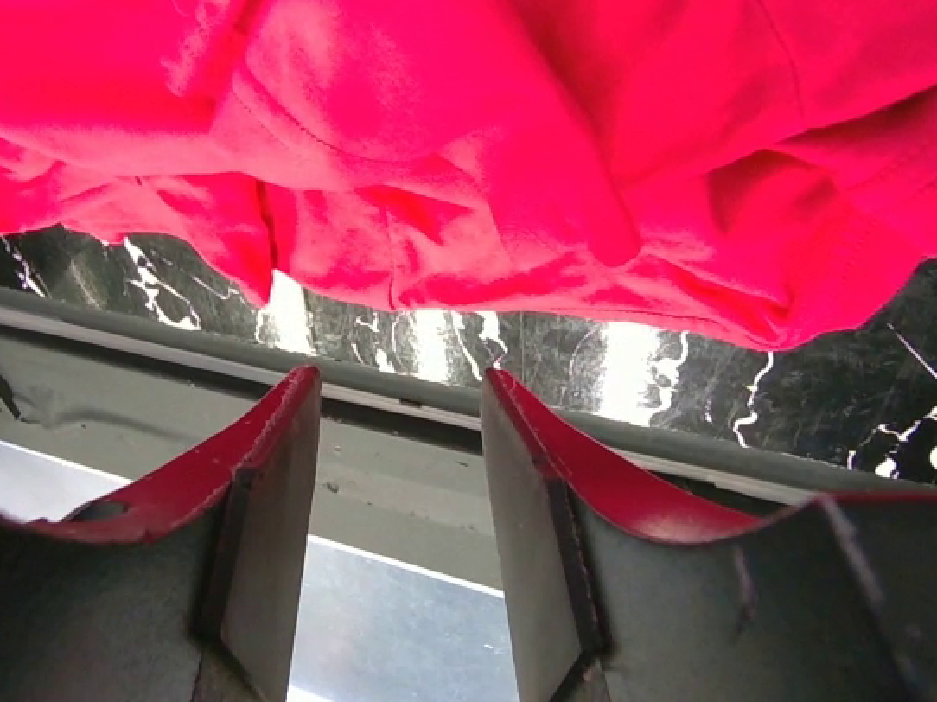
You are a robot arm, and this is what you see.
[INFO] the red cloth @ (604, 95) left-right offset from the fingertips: Right 0.046 m
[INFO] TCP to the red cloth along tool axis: 0.049 m
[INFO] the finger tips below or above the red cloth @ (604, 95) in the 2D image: Below
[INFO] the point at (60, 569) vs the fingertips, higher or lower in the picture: Lower
